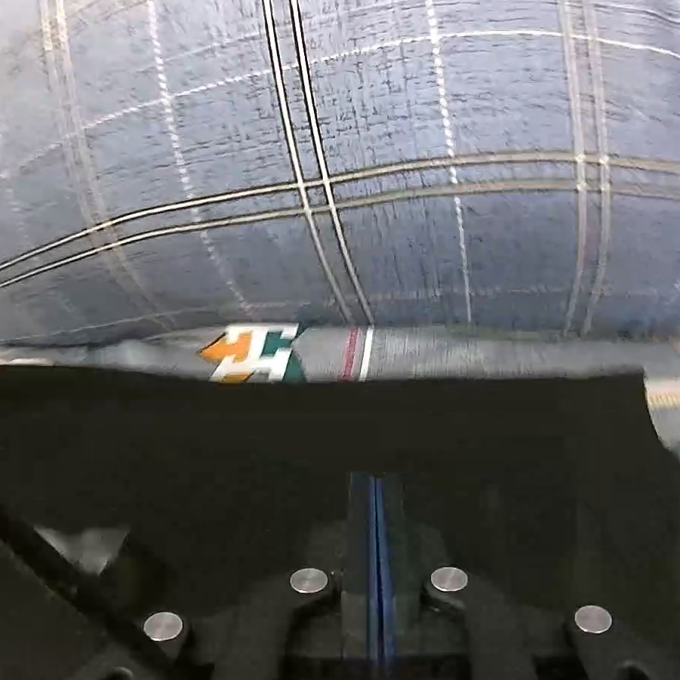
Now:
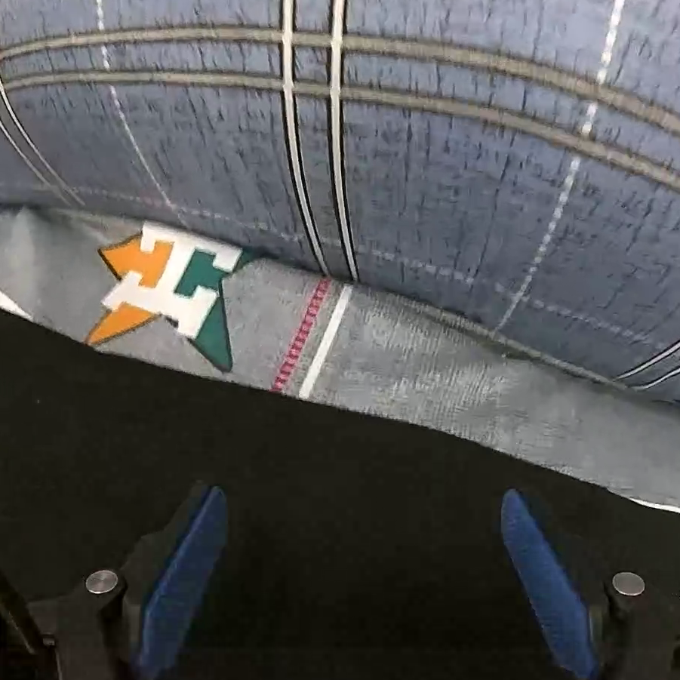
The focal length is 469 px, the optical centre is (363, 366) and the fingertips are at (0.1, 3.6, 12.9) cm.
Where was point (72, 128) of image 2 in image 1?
[175, 264]
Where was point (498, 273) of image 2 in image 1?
[450, 280]
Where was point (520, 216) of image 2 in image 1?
[445, 240]
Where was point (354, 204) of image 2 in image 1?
[359, 269]
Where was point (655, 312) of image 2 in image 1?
[548, 266]
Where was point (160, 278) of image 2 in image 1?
[248, 353]
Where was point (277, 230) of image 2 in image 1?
[319, 301]
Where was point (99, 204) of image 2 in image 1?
[190, 321]
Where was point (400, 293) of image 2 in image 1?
[403, 323]
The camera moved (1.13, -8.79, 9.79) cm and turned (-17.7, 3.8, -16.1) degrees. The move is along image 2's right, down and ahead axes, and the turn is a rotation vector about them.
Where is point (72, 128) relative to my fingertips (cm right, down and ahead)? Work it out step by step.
In image 1: (175, 264)
Lens distortion: too large to triangulate
Estimated depth ≈ 15.0 cm
Right of the camera ≈ -12.3 cm
Down from the camera ≈ -10.0 cm
From the fingertips = (right, down, depth) - fingertips = (-12.3, -10.0, 15.0) - (0.1, 3.6, 12.9) = (-12.4, -13.6, 2.1) cm
If I closed now, would that point be between the fingertips? no
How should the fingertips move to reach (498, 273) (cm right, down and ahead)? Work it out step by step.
In image 1: (450, 280)
Lens distortion: small
With the camera's turn undone = (450, 280) rotated by (17.7, -3.8, 16.1) degrees = (469, 147)
Shift in y = 147 - 273 = -126 px
Pixels from centre = 147 - 366 = -219 px
Depth = (focal length · move down - pixels from centre · move ahead) / shift = (469 · (-8.79) - (-219) · 9.79) / (-126) = (-4122.51 - (-2144.01)) / (-126) = -1978.5 / (-126) = 15.7 cm
Right of the camera ≈ 4.7 cm
Down from the camera ≈ -3.3 cm
From the fingertips = (right, down, depth) - fingertips = (4.7, -3.3, 15.7) - (0.1, 3.6, 12.9) = (4.6, -6.9, 2.8) cm
If I closed now, would that point be between the fingertips? no
